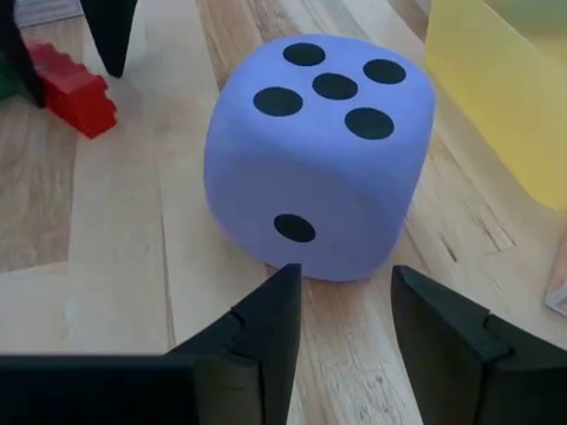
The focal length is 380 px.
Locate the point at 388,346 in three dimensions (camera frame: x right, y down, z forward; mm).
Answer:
(45, 57, 162)

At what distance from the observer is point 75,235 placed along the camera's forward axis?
194 millimetres

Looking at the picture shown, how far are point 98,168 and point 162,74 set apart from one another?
0.302ft

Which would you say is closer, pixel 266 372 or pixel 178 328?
pixel 266 372

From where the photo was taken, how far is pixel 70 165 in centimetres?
22.1

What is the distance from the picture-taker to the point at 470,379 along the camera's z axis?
0.201 ft

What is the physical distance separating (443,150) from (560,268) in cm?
9.5

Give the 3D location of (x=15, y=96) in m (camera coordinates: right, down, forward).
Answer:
(-0.169, -0.074, 0.256)

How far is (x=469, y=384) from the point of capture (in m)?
0.062

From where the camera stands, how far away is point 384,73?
0.481 ft

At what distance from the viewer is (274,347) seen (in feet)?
0.223

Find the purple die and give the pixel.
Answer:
(319, 154)

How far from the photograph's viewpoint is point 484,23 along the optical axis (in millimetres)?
216

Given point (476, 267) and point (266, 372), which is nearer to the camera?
point (266, 372)

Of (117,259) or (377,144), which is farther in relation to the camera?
(117,259)

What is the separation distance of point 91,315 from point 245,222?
7.8 cm

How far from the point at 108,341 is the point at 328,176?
0.114m

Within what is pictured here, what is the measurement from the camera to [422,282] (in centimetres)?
9.0
